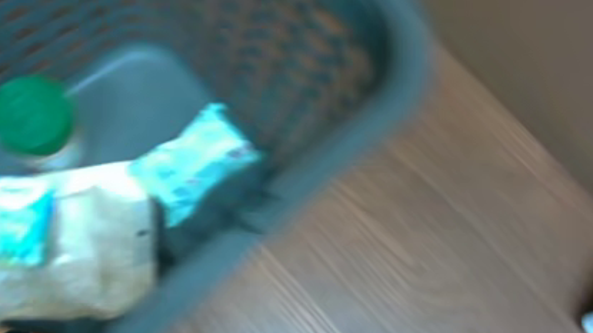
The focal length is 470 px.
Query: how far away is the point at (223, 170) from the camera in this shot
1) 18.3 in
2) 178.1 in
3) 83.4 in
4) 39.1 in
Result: 1) 18.3 in
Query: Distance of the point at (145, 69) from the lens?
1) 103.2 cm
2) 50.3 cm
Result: 2) 50.3 cm
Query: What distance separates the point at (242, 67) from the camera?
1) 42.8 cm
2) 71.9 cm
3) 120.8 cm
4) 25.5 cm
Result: 1) 42.8 cm
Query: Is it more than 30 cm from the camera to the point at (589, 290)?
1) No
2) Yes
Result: 2) Yes
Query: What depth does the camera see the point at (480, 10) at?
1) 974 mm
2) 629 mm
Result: 2) 629 mm
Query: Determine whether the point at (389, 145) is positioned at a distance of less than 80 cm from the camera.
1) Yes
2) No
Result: 1) Yes
